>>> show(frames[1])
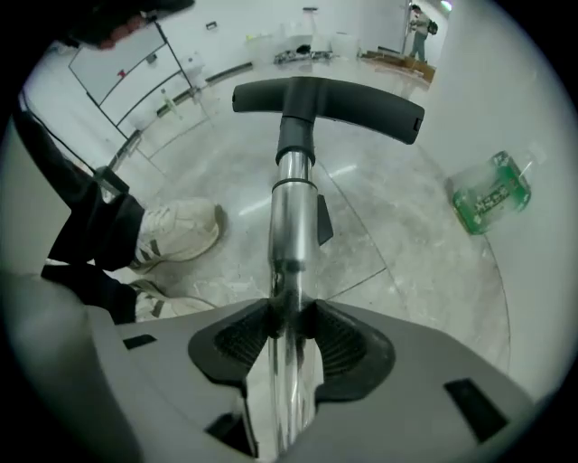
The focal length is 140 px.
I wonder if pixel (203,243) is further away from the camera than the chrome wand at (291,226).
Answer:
yes
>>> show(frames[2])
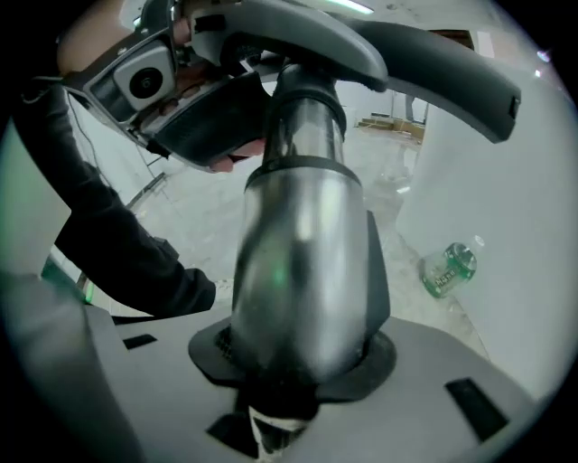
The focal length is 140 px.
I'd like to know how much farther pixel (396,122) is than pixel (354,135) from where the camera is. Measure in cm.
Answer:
47.4
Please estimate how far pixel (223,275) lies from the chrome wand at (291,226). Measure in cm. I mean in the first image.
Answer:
16.4
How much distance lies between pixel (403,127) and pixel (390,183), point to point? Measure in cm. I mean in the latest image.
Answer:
342.3
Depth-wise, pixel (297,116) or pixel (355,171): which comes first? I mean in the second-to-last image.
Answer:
pixel (297,116)
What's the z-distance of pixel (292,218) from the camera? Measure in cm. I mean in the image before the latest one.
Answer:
9.9
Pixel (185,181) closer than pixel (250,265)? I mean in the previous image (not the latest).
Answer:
no
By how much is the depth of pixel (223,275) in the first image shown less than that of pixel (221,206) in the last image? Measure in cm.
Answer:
56.2
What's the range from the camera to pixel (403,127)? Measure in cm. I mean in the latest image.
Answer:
228.0
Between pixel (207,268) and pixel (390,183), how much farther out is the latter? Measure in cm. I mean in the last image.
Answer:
25.4
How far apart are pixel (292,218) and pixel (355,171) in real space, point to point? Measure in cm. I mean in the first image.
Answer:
20.9
